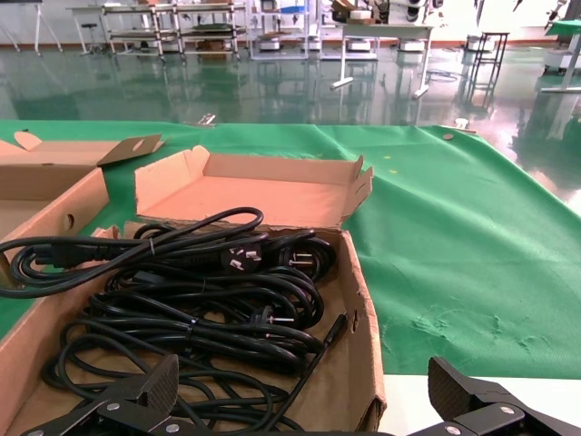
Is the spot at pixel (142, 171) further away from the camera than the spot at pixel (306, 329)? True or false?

true

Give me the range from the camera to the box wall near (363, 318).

~24.3 cm

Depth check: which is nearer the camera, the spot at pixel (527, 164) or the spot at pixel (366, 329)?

the spot at pixel (366, 329)

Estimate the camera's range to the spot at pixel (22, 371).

~24.6 cm

